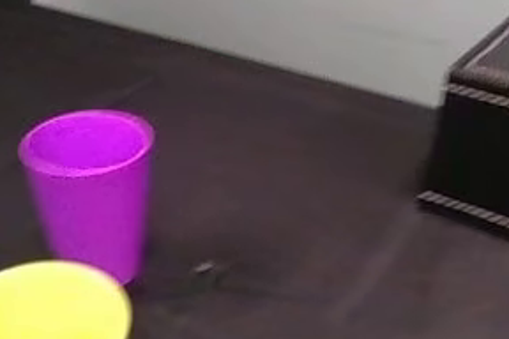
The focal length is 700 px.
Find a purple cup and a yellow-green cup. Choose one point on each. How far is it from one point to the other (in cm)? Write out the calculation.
Purple cup: pixel (96, 210), depth: about 33.5 cm
Yellow-green cup: pixel (41, 316), depth: about 27.9 cm
Difference across the image: about 4.3 cm
Depth difference = 33.5 - 27.9 = 5.6 cm
Straight-line distance = sqrt(difference across the image^2 + depth difference^2) = sqrt(4.3^2 + 5.6^2) = 7.1 cm
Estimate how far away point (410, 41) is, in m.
0.816
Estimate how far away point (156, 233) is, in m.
0.418
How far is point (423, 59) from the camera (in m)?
0.817
